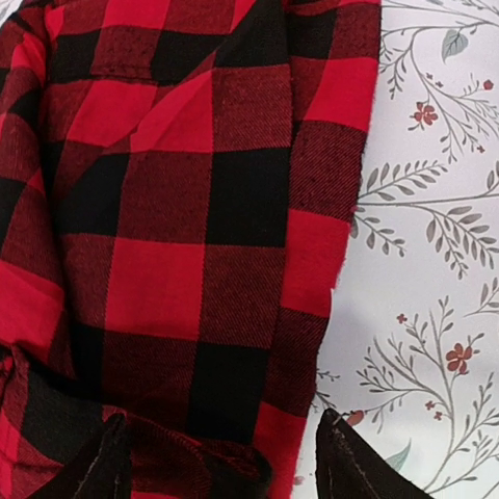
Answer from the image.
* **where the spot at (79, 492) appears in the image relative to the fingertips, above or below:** Below
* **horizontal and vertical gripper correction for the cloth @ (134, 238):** Left by 3.5 cm, then up by 3.1 cm
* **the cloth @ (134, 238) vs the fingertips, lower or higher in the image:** Higher
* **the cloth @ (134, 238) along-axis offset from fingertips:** 6.7 cm
